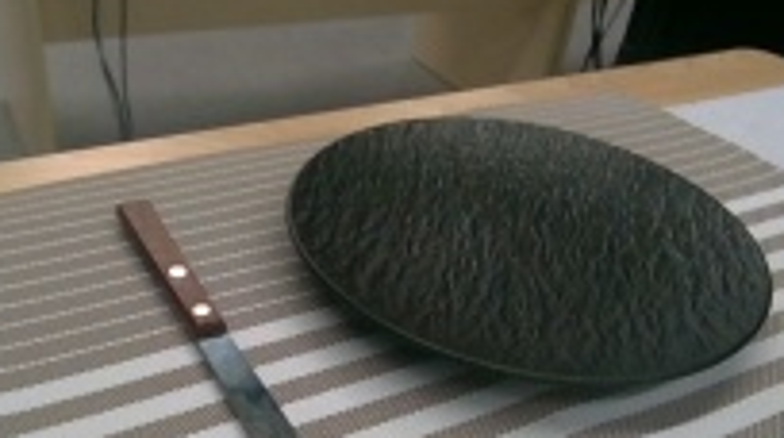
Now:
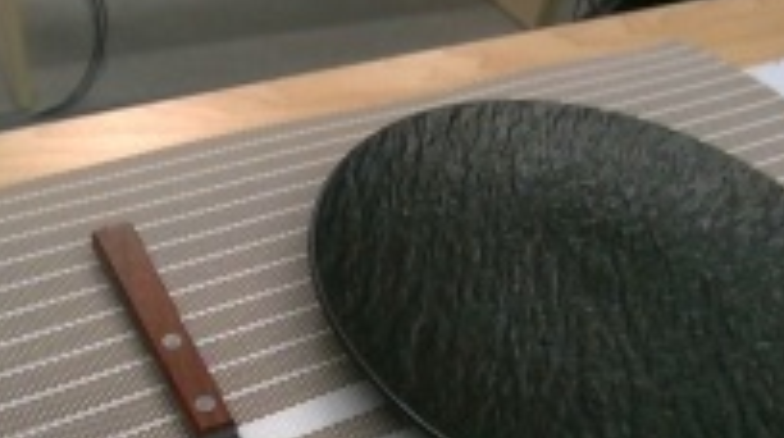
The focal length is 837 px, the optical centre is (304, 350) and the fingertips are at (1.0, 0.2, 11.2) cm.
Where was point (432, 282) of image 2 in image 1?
[386, 238]
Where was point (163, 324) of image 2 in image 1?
[172, 261]
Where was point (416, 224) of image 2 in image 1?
[375, 201]
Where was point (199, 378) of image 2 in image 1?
[198, 294]
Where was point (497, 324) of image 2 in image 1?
[438, 265]
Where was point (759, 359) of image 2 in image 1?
[651, 291]
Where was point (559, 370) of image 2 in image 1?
[486, 295]
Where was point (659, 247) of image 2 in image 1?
[575, 220]
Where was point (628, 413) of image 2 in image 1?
[539, 322]
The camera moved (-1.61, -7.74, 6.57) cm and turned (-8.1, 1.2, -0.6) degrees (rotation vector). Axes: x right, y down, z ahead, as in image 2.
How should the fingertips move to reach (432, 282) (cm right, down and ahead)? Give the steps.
Same point in image 1: (386, 238)
Lens distortion: small
Without the rotation = (386, 238) rotated by (8.1, -1.2, 0.6) degrees = (372, 116)
Disparity in y = 116 − 282 = -166 px
Pixels from centre = 116 − 350 = -234 px
Depth = (focal length × move down − pixels from centre × move ahead) / disparity = (837 × (-7.74) − (-234) × 6.57) / (-166) = (-6478.38 − (-1537.38)) / (-166) = -4941 / (-166) = 29.8 cm
Right of the camera = (x − centre x) × depth / focal length = (432 − 304) × 29.8 / 837 = 4.6 cm
Down from the camera = (y − centre y) × depth / focal length = (282 − 350) × 29.8 / 837 = -2.4 cm
From the fingertips = (right, down, depth) − fingertips = (4.6, -2.4, 29.8) − (1.0, 0.2, 11.2) = (3.6, -2.6, 18.6) cm
Is that point where the fingertips would close? no
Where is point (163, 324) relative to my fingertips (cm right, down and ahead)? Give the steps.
Same point in image 1: (172, 261)
Lens distortion: small
Without the rotation = (172, 261) rotated by (8.1, -1.2, 0.6) degrees = (152, 137)
Disparity in y = 137 − 324 = -187 px
Pixels from centre = 137 − 350 = -213 px
Depth = (focal length × move down − pixels from centre × move ahead) / disparity = (837 × (-7.74) − (-213) × 6.57) / (-187) = (-6478.38 − (-1399.41)) / (-187) = -5078.97 / (-187) = 27.2 cm
Right of the camera = (x − centre x) × depth / focal length = (163 − 304) × 27.2 / 837 = -4.6 cm
Down from the camera = (y − centre y) × depth / focal length = (324 − 350) × 27.2 / 837 = -0.8 cm
From the fingertips = (right, down, depth) − fingertips = (-4.6, -0.8, 27.2) − (1.0, 0.2, 11.2) = (-5.6, -1.0, 16.0) cm
Is that point where the fingertips would close? no
